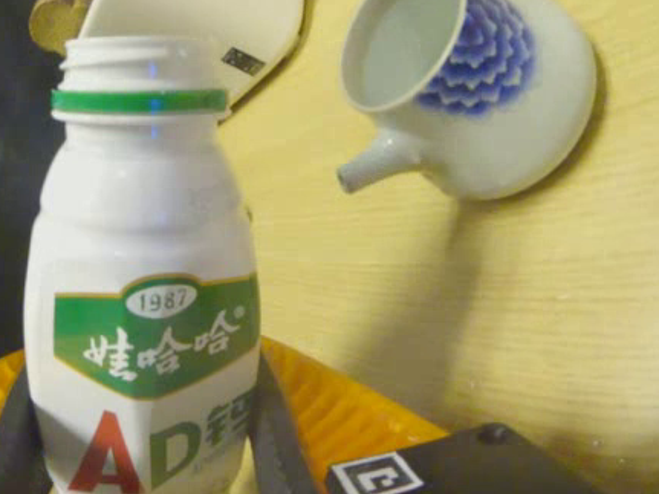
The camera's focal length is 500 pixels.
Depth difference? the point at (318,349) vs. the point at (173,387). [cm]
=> 14.7
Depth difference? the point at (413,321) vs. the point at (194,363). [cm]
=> 10.5
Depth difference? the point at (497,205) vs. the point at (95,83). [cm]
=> 10.9
